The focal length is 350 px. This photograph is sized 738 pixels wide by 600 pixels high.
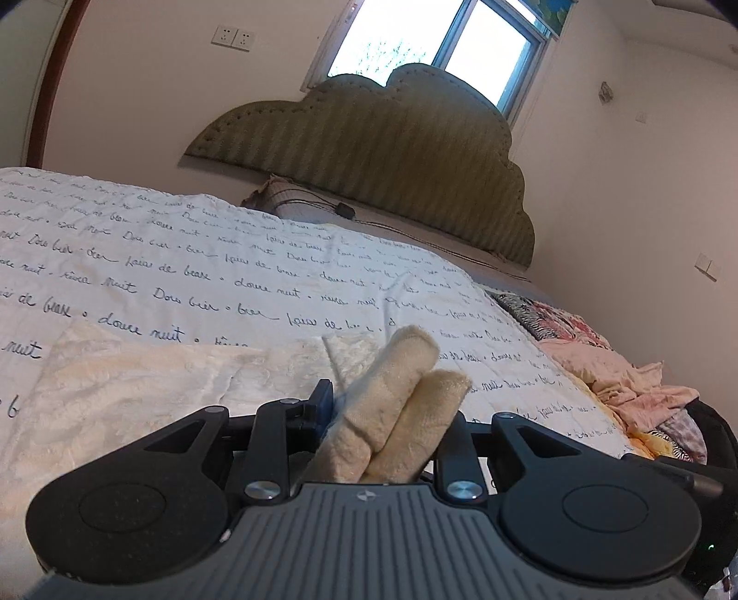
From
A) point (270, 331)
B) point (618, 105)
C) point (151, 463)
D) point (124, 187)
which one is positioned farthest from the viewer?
point (618, 105)

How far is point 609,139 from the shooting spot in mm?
1710

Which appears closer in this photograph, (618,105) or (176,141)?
(176,141)

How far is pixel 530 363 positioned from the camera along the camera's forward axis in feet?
1.950

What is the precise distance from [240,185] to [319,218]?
0.550 metres

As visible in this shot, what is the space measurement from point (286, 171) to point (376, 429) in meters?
1.472

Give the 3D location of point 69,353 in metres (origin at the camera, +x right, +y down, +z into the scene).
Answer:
(-0.222, 0.032, 0.187)

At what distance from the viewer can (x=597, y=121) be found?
1.795 m

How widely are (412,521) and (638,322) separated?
2.170m

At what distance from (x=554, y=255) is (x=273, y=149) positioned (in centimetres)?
190.1

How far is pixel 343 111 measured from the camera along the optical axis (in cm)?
131.4

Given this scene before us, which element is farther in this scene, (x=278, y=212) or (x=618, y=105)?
(x=618, y=105)

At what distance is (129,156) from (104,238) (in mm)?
1125

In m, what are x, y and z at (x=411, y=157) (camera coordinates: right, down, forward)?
(0.229, -0.743, 1.539)

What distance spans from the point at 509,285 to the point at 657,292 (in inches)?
41.38

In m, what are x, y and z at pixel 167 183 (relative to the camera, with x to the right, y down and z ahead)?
(-0.848, -0.551, 1.235)

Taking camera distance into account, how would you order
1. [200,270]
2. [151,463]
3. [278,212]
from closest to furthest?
1. [151,463]
2. [200,270]
3. [278,212]

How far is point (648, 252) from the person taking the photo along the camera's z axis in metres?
1.505

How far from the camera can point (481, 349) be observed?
552mm

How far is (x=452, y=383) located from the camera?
90mm

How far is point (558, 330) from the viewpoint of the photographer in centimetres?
103.1

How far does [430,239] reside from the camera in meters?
1.673

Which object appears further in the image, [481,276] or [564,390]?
[481,276]
